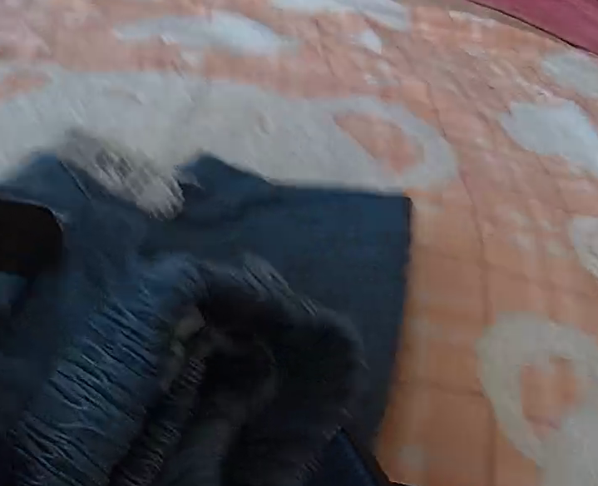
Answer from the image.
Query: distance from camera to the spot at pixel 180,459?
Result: Around 11.0 cm.
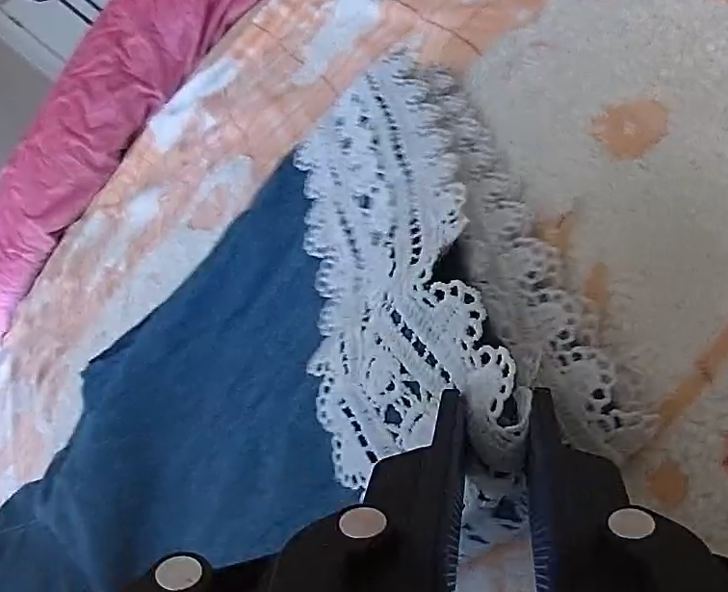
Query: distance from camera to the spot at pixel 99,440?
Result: Around 29.4 cm.
